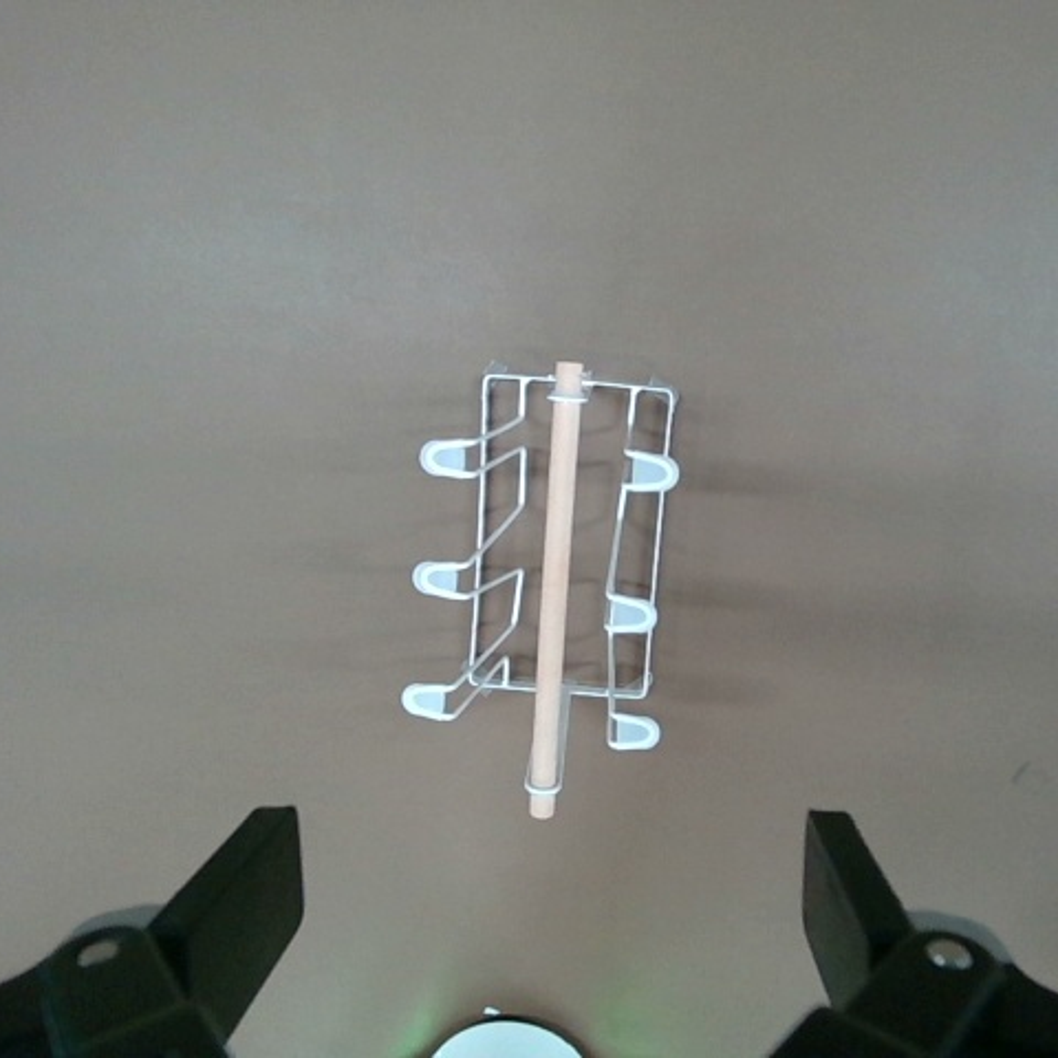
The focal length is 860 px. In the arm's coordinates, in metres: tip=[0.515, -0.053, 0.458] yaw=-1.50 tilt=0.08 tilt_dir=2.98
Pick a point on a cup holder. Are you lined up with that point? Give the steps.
Cup holder: at (547, 574)
Spot straight below the gripper: (603, 521)
Error right in the image: about -0.025 m
Error up in the image: about -0.002 m
Image right, in the arm's axes = (cos(yaw), sin(yaw)) = (cos(-1.50), sin(-1.50)) = (0.071, -0.997)
Image up, in the arm's axes = (-sin(yaw), cos(yaw)) = (0.997, 0.071)
Move = error right * image right + error up * image up = -0.025 * (0.071, -0.997) + (-0.002) * (0.997, 0.071) = (-0.004, 0.025) m
New position = tip + move = (0.515, -0.053) + (-0.004, 0.025) = (0.511, -0.028) m
Distance to move = sqrt((-0.004)^2 + 0.025^2) = 0.025 m
Lined up (within 0.02 m)? 0.025 >= 0.02, so no
